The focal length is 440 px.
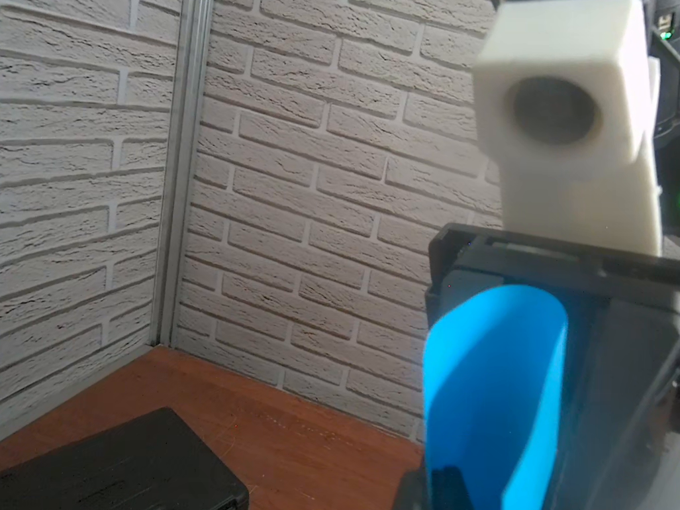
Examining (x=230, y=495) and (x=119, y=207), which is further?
(x=119, y=207)

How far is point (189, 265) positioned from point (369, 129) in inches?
16.47

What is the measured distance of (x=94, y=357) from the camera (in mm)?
830

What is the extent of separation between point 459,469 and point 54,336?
0.78 metres

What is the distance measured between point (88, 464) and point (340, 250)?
410 millimetres

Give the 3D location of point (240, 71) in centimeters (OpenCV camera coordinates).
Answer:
(-15.7, -28.7, 78.0)

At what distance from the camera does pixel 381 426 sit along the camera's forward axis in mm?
828

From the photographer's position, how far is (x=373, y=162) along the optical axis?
2.391ft

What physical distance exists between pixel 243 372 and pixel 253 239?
24.4 cm

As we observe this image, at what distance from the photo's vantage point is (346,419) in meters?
0.79

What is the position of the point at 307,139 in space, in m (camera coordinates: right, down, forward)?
(-0.047, -0.182, 0.764)

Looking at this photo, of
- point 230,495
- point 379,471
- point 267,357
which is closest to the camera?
point 230,495

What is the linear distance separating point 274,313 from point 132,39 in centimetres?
45.7

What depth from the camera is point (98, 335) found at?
82.6 centimetres

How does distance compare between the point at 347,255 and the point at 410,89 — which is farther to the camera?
the point at 347,255

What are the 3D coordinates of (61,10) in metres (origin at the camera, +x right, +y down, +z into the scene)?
(-0.324, -0.278, 0.606)

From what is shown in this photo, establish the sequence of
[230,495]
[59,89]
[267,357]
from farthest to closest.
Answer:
[267,357], [59,89], [230,495]

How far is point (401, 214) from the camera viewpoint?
0.73 meters

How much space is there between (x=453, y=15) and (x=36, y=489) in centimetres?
72.3

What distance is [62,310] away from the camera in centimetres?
74.3

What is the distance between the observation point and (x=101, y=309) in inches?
32.01

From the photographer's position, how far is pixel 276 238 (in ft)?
2.71

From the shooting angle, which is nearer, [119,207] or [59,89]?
[59,89]
